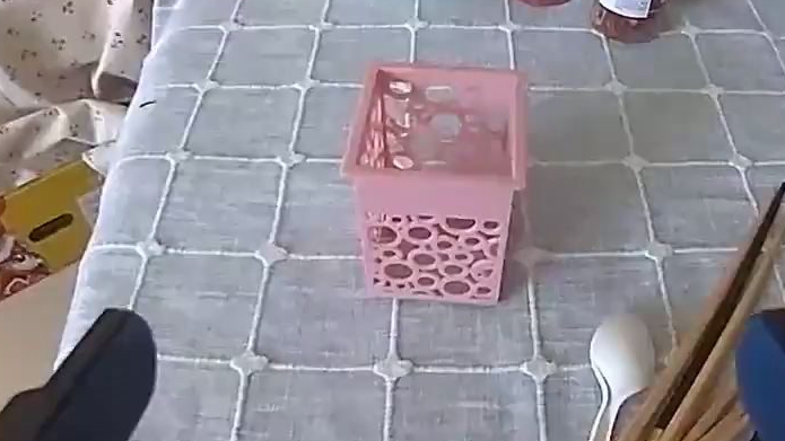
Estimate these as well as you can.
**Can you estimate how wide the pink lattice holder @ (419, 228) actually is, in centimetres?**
In reality, the pink lattice holder @ (419, 228) is 7.3cm wide.

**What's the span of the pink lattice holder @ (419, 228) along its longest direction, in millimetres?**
A ruler laid along the pink lattice holder @ (419, 228) would read about 116mm.

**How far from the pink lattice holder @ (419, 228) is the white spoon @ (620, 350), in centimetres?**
The direct distance between the white spoon @ (620, 350) and the pink lattice holder @ (419, 228) works out to 11.5cm.

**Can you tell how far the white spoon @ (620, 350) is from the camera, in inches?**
Measured from the camera, the white spoon @ (620, 350) is 12.4in away.

